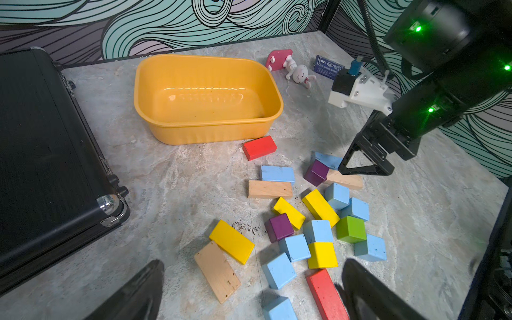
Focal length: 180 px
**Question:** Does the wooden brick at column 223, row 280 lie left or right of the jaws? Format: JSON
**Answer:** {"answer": "left"}

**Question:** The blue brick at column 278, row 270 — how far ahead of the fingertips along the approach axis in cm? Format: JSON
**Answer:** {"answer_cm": 8.3}

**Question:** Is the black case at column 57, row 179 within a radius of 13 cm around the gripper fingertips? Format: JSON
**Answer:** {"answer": false}

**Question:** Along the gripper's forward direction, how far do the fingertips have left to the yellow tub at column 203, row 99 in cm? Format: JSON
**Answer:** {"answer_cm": 33.6}

